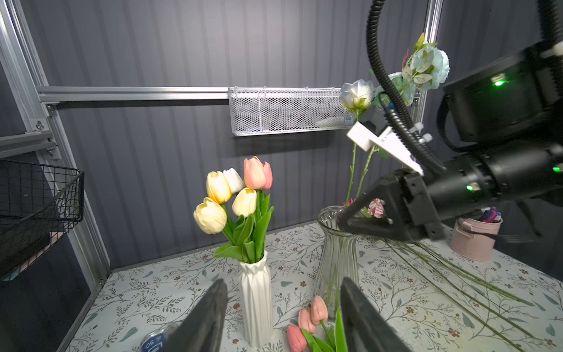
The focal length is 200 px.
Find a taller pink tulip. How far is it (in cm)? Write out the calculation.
Position in the image: (268, 172)
Edge pixels: (267, 189), (268, 163)
Size in the image = sqrt((268 - 267)^2 + (189 - 163)^2) = 26 px
Actual size ≈ 3.9 cm
Distance from the camera = focal length * actual size / size in the image = 200 * 3.9 / 26 = 30.0 cm
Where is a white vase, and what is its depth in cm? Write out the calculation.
Position in the image: (255, 275)
Edge pixels: (242, 299), (271, 298)
Size in the image = sqrt((271 - 242)^2 + (299 - 298)^2) = 29 px
Actual size ≈ 5.3 cm
Distance from the camera = focal length * actual size / size in the image = 200 * 5.3 / 29 = 36.6 cm
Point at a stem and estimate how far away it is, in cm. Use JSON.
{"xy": [356, 110], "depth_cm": 45.6}
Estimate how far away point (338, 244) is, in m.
0.37
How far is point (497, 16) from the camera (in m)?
0.58
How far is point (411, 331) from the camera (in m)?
0.40
